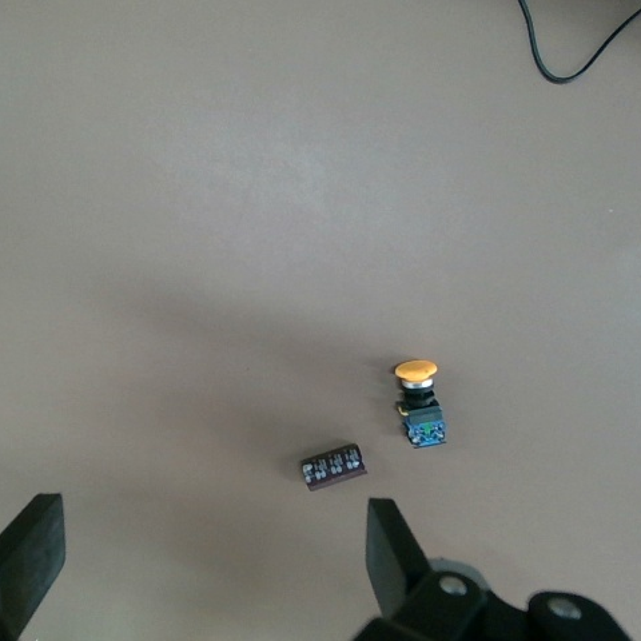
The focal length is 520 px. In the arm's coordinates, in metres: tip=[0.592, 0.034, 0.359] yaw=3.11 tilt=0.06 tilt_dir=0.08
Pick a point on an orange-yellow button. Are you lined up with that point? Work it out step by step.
Orange-yellow button: pixel (413, 370)
Going straight down, the gripper lands at: (263, 337)
Offset right in the picture ≈ 0.144 m
Offset up in the picture ≈ -0.028 m
Picture right, in the arm's axes = (cos(yaw), sin(yaw)) = (cos(3.11), sin(3.11)) = (-1.000, 0.032)
Picture up, in the arm's axes = (-sin(yaw), cos(yaw)) = (-0.032, -1.000)
Move = offset right × picture right + offset up × picture up = 0.144 × (-1.000, 0.032) + (-0.028) × (-0.032, -1.000) = (-0.143, 0.033) m
Target = tip + move = (0.592, 0.034) + (-0.143, 0.033) = (0.449, 0.067) m
Distance to move = √((-0.143)² + 0.033²) = 0.147 m
Lined up (within 0.02 m)? 0.147 ≥ 0.02, so no
